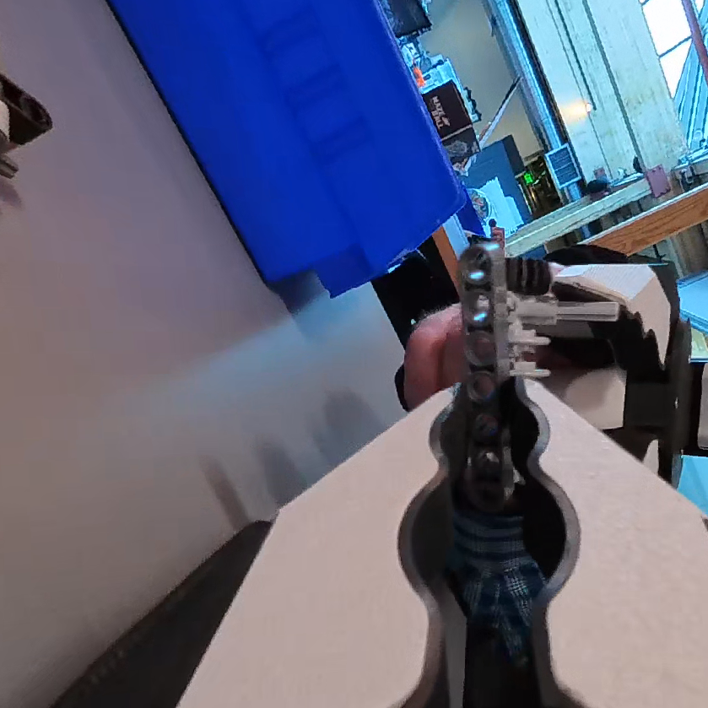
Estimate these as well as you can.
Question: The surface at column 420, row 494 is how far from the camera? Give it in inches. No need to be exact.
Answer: About 4 inches.

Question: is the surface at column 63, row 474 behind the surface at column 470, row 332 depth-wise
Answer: Yes.

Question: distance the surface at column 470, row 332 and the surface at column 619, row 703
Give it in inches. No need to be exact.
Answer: About 3 inches.

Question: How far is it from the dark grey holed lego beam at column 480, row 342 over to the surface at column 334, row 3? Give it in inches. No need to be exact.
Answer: About 9 inches.

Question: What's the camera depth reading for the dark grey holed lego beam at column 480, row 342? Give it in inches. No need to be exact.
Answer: About 5 inches.

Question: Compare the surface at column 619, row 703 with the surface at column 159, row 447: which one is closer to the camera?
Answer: The surface at column 619, row 703.

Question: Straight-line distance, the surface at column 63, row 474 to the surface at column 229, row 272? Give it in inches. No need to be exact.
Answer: About 7 inches.

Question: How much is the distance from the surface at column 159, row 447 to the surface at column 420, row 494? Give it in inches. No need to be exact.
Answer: About 5 inches.

